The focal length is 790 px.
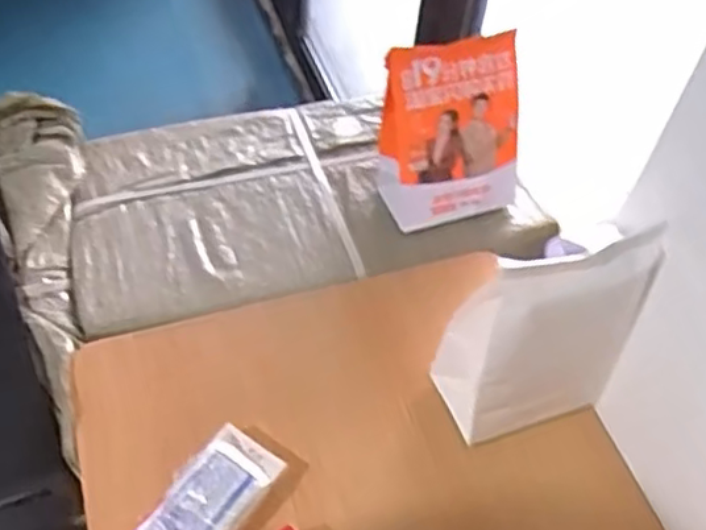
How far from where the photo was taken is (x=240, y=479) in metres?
0.696

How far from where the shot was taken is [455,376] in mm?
782

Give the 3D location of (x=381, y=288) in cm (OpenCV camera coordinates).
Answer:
(3.1, 2.5, 85.7)

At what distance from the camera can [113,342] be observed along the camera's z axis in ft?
2.693

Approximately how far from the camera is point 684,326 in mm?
720

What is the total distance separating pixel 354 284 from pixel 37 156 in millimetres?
431

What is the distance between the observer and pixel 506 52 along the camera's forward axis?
829 millimetres

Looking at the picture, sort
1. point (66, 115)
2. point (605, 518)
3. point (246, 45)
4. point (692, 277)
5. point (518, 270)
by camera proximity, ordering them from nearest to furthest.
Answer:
1. point (518, 270)
2. point (692, 277)
3. point (605, 518)
4. point (66, 115)
5. point (246, 45)

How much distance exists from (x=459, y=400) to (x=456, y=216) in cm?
25.0

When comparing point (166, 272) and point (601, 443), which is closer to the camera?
point (601, 443)

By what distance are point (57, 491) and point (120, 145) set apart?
45.5 centimetres

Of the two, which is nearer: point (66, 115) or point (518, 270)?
point (518, 270)

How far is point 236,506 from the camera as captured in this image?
67.7cm

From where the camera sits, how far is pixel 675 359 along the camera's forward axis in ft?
2.412

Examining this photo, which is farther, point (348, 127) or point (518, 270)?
point (348, 127)

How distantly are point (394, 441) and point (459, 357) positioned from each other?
10.4cm

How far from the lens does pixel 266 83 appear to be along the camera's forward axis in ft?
6.943

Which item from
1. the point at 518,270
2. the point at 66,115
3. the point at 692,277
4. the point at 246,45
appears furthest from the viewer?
the point at 246,45

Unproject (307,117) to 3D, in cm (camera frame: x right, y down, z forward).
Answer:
(-6.1, -19.7, 105.6)

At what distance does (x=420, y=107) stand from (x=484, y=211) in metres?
0.164

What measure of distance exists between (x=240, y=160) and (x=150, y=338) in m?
0.294

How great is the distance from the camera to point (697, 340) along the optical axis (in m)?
0.716

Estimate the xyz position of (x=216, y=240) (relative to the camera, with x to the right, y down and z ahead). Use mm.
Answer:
(-158, -28, 915)
